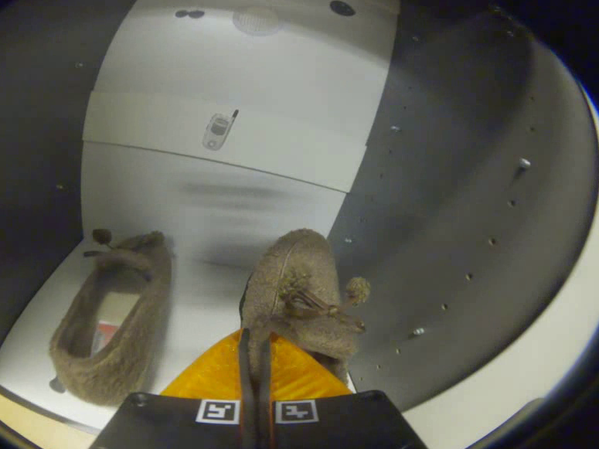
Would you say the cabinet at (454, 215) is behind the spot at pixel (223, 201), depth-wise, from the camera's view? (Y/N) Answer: N.
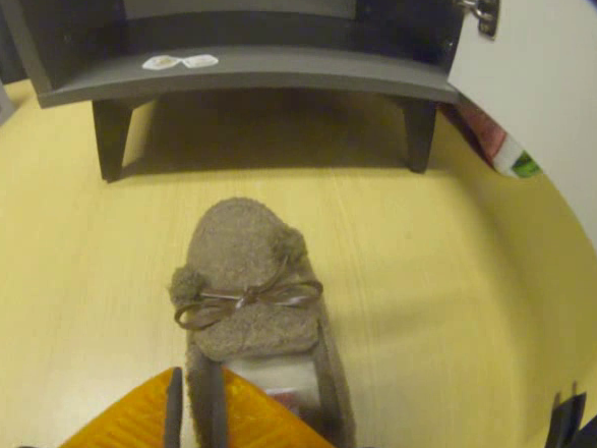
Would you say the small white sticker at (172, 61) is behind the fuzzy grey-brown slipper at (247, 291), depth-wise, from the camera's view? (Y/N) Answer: Y.
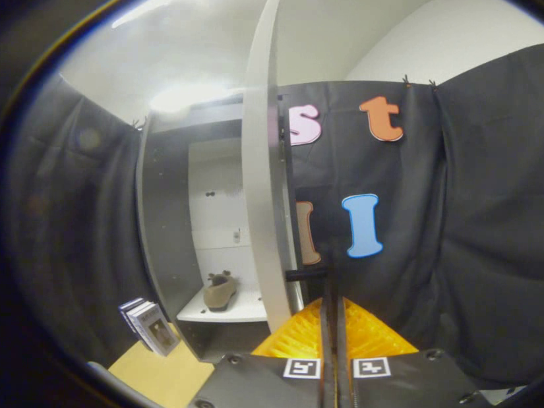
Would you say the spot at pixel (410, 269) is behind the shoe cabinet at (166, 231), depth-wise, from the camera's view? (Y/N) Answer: Y.
